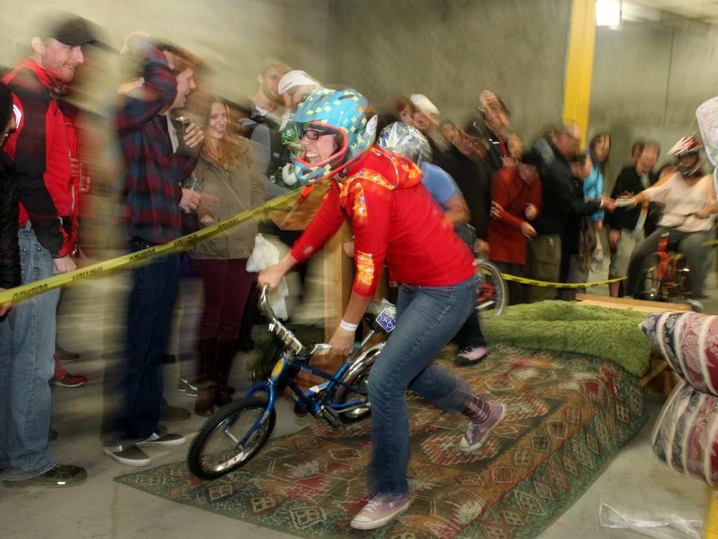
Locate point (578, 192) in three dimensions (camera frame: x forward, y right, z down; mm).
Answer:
(5394, 1646, -577)

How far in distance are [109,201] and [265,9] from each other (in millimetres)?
1161

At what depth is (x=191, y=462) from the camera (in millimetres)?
2708

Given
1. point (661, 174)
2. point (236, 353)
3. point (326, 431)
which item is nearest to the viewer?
point (326, 431)

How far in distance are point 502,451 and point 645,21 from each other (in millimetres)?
7374

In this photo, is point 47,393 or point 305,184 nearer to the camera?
point 305,184

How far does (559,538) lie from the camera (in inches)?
97.4

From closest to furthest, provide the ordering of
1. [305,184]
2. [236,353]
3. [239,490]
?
[305,184], [239,490], [236,353]

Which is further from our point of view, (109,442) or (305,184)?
(109,442)

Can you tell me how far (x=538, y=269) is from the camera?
5381 millimetres

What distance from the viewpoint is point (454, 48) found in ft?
24.6

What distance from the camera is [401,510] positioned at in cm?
251

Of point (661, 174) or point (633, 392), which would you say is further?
point (661, 174)

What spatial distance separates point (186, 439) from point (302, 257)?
1.26m

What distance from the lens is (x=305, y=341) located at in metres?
3.71

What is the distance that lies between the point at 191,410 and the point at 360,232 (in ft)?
6.39

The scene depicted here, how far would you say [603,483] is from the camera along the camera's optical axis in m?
2.93

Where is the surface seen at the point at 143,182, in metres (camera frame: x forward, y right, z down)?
(2.93, -0.88, -0.36)

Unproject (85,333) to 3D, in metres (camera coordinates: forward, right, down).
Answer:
(4.70, -1.80, 0.42)

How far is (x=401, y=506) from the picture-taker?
2497 mm

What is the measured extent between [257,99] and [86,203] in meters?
1.03

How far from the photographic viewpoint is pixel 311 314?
402 centimetres

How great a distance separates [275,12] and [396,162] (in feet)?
2.96
